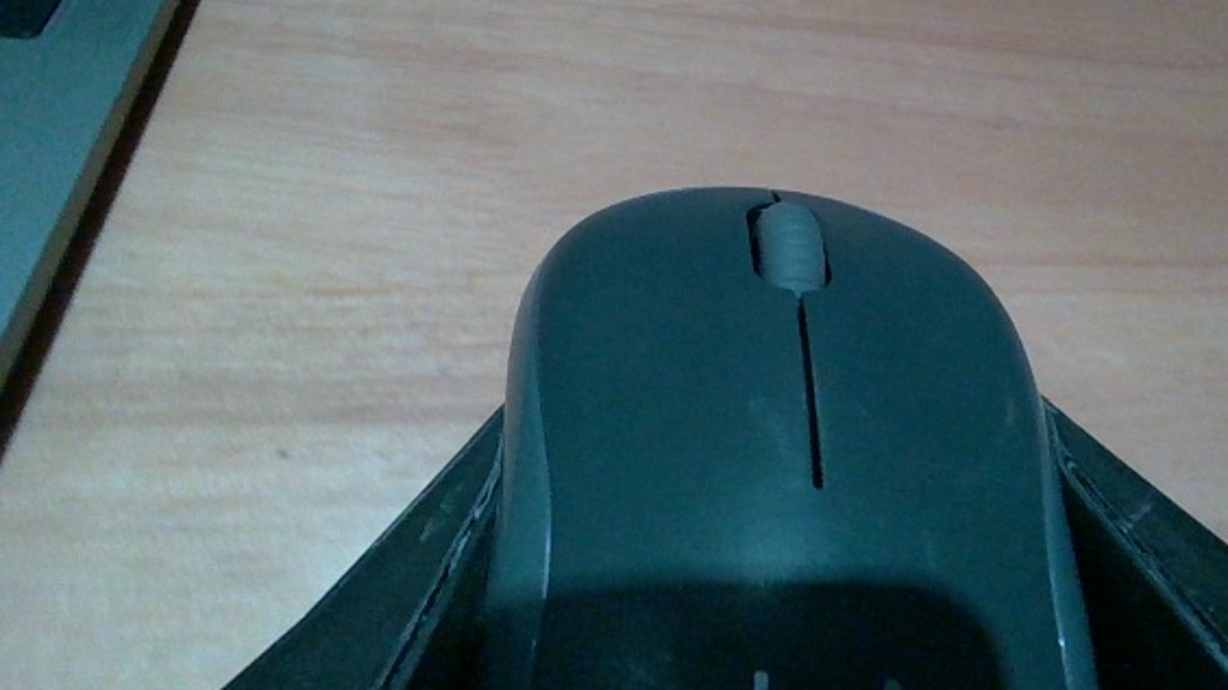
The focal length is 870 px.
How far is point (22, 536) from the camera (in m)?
0.099
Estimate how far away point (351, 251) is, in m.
0.137
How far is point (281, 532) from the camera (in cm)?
10.5
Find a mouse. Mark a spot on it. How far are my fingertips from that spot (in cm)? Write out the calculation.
Where the fingertips would meet: at (765, 431), depth ≈ 10.0 cm
Mouse: at (780, 532), depth ≈ 7.2 cm
Ahead = object depth - fingertip depth = 7.2 - 10.0 = -2.8 cm
Right of the fingertips ≈ -0.1 cm
Down from the fingertips ≈ 0.2 cm
Straight-line distance = √(ahead² + right² + down²) = √((-2.8)² + (-0.1)² + 0.2²) = 2.8 cm
